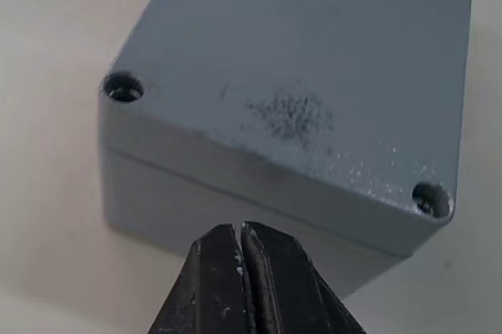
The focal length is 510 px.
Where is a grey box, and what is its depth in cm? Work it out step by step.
Pixel: (283, 85)
Edge pixels: (125, 44), (456, 164)
Apparent size = √((456 - 125)² + (164 - 44)²) = 352 px
True size ≈ 7.1 cm
Depth = focal length · true size / apparent size = 510 · 7.1 / 352 = 10.3 cm
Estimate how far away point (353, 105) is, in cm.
10.3
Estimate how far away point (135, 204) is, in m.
0.124
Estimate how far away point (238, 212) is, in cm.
11.4
